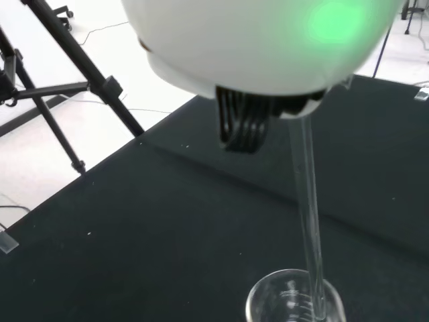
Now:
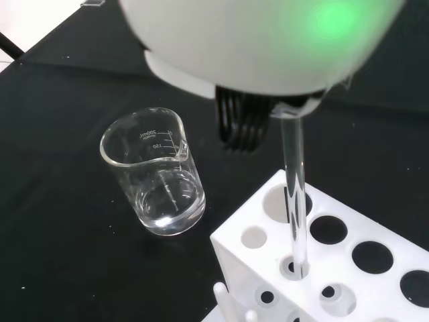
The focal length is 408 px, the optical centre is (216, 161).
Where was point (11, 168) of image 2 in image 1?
[123, 266]
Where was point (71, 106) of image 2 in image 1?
[187, 205]
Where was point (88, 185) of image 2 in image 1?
[201, 311]
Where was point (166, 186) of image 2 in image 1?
out of view
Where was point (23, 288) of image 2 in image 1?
out of view
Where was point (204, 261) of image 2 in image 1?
out of view
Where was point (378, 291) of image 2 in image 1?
out of view
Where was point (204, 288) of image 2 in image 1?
out of view
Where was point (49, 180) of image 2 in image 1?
[160, 292]
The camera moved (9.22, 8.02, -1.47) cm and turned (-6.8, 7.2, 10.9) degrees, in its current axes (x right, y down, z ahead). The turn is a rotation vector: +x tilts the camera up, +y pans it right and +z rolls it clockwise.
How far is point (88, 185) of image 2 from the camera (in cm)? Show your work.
In image 1: (201, 311)
Lens distortion: small
Without the rotation = (201, 311) rotated by (6.8, -7.2, -10.9) degrees = (174, 264)
Shift in x = 174 − 88 = 86 px
Pixels from centre = 174 − 216 = -42 px
Depth = (focal length × move right − pixels from centre × move ahead) / shift = (408 × 9.22 − (-42) × (-1.47)) / 86 = (3761.76 − 61.74) / 86 = 3700.02 / 86 = 43.0 cm
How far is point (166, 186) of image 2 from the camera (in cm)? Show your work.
In image 1: out of view, so can't triangulate
Estimated depth ≈ 34.2 cm
